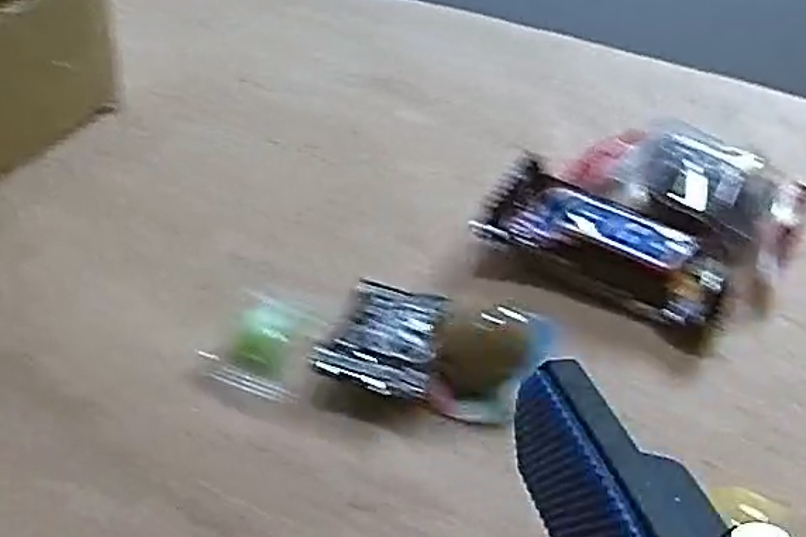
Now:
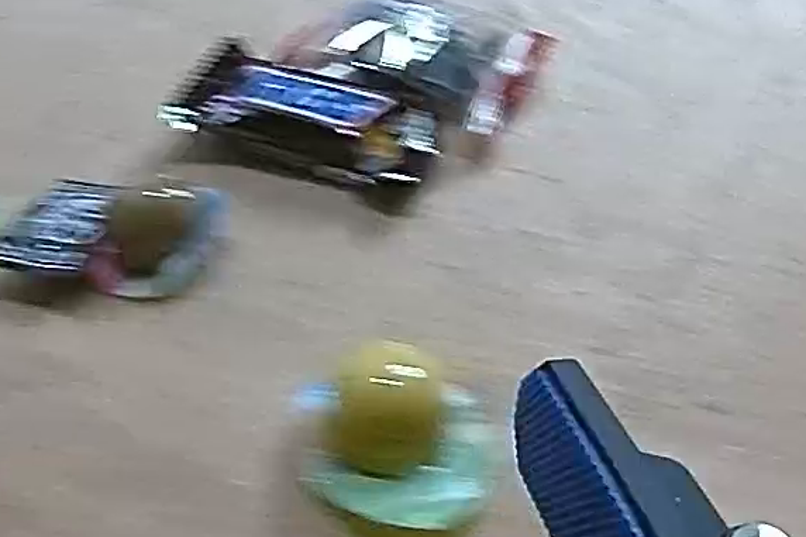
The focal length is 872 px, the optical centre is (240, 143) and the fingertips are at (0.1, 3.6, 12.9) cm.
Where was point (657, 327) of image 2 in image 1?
out of view
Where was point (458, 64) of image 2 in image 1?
[746, 210]
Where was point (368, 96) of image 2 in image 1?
[672, 235]
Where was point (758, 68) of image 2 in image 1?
out of view
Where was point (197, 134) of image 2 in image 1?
[504, 251]
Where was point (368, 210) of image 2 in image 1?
[671, 348]
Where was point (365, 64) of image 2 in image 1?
[665, 200]
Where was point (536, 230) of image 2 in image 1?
out of view
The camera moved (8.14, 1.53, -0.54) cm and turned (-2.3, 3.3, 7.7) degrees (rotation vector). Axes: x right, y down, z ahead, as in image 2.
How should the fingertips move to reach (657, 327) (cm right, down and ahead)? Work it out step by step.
In image 1: out of view, so can't triangulate
Depth by eye: about 18.4 cm
Right of the camera: about 9.8 cm
Down from the camera: about 4.3 cm
From the fingertips = (right, down, depth) - fingertips = (9.8, 4.3, 18.4) - (0.1, 3.6, 12.9) = (9.7, 0.7, 5.5) cm
Would closing now pinch that exact spot? no
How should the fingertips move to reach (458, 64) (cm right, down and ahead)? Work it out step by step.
In image 1: (746, 210)
Lens distortion: too large to triangulate
Depth by eye: about 25.5 cm
Right of the camera: about 6.6 cm
Down from the camera: about -2.4 cm
From the fingertips = (right, down, depth) - fingertips = (6.6, -2.4, 25.5) - (0.1, 3.6, 12.9) = (6.5, -6.0, 12.6) cm
Would closing now pinch that exact spot? no
